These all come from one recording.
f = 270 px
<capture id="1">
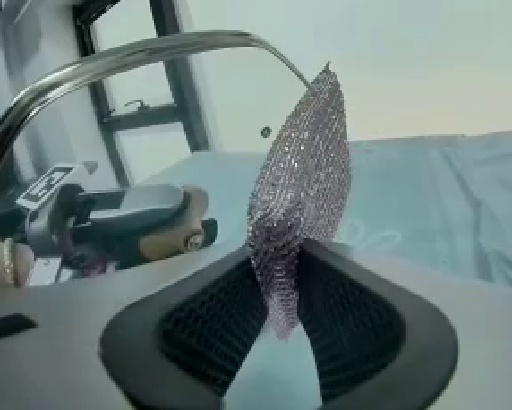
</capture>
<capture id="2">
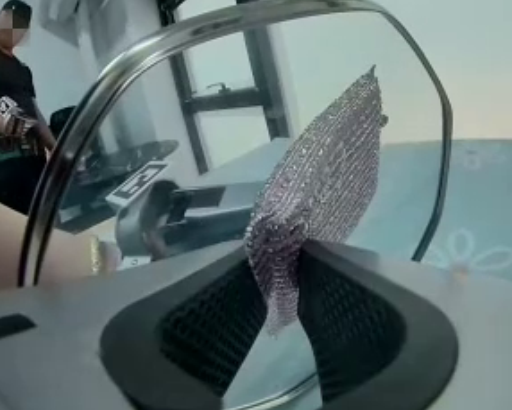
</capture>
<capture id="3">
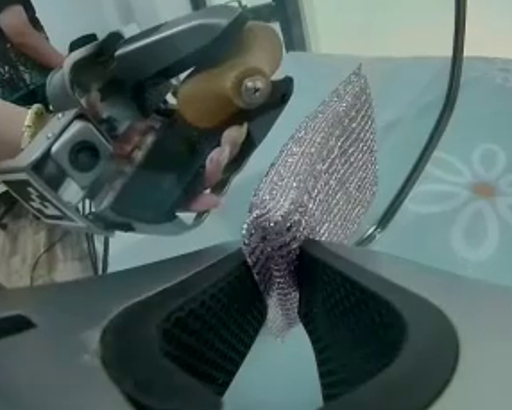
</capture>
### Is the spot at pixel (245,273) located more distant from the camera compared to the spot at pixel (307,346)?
Nope.

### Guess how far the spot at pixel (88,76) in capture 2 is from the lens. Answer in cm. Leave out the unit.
208.3

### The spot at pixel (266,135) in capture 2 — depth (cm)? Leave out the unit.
151.7

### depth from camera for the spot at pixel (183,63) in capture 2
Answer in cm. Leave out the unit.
183.7

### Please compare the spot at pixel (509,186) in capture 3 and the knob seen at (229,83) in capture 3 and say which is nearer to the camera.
knob seen at (229,83) in capture 3

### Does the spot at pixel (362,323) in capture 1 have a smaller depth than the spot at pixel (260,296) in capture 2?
Yep.

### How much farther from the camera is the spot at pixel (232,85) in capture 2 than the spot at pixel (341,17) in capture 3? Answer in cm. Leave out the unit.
65.7

